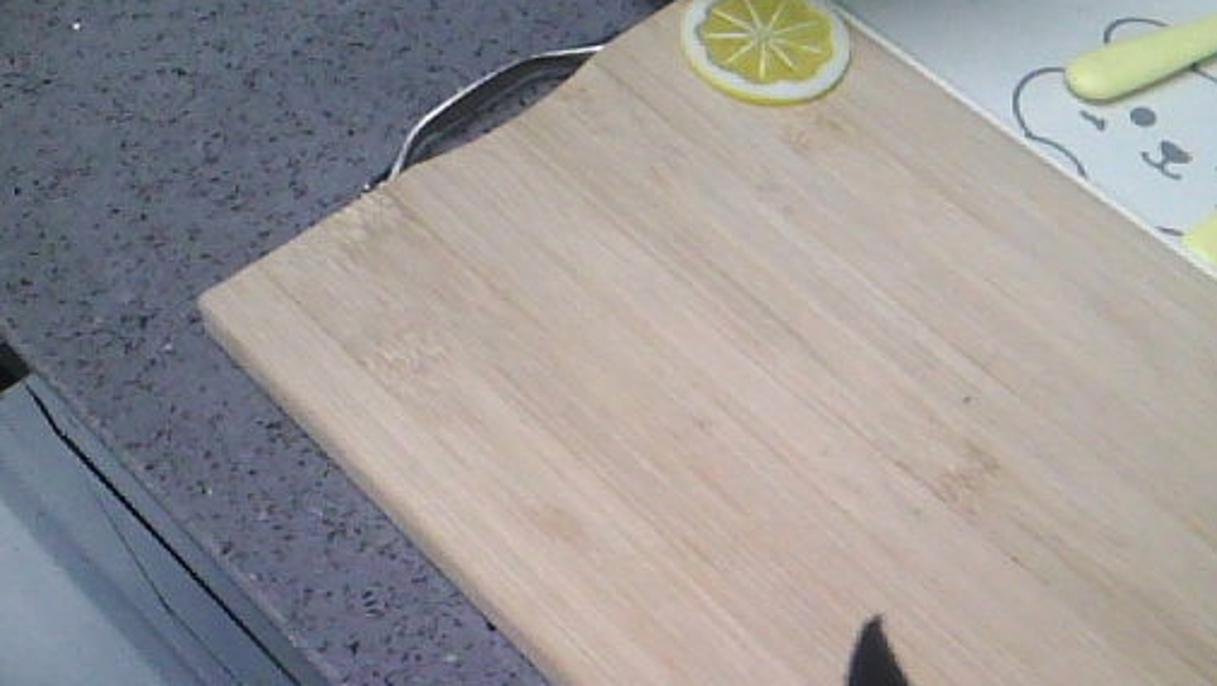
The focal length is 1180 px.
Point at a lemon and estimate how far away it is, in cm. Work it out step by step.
Position in the image: (766, 42)
Opposite edges: (681, 42), (850, 42)
Apparent span = 850 - 681 = 169 px
Actual span ~ 5.9 cm
Depth = focal length * actual span / apparent span = 1180 * 5.9 / 169 = 41.2 cm
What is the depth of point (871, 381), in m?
0.345
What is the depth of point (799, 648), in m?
0.300
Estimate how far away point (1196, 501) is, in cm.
33.5
